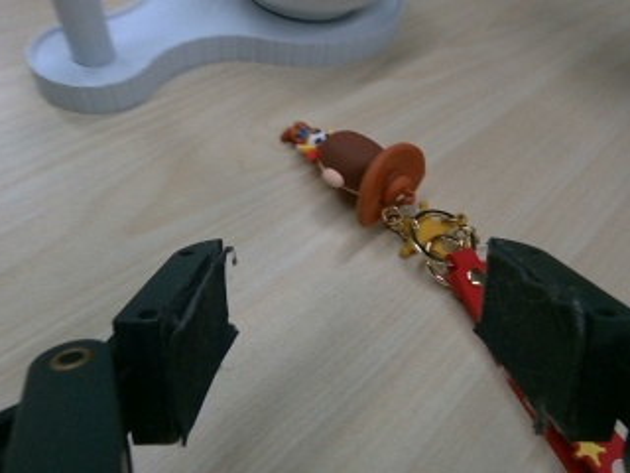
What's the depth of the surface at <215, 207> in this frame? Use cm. 18.1 centimeters.
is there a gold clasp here Yes.
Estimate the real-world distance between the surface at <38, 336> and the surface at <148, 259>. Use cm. 4.3 centimeters.
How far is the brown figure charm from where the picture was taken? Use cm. 17.5 centimeters.
